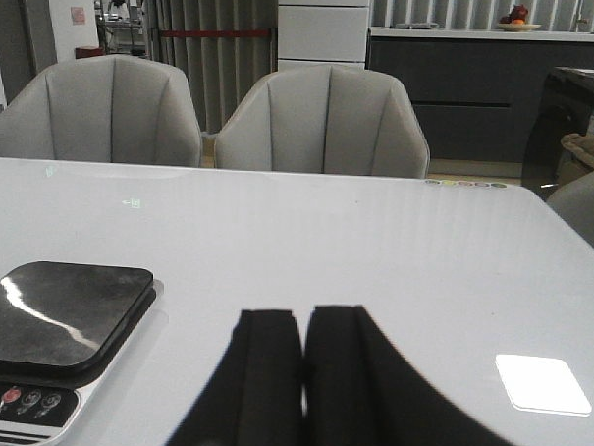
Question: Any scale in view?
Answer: yes

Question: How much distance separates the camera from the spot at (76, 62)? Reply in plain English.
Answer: The distance from the camera to the spot at (76, 62) is 118.6 centimetres.

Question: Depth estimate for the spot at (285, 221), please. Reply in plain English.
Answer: In camera coordinates, the spot at (285, 221) has a depth of 68.8 centimetres.

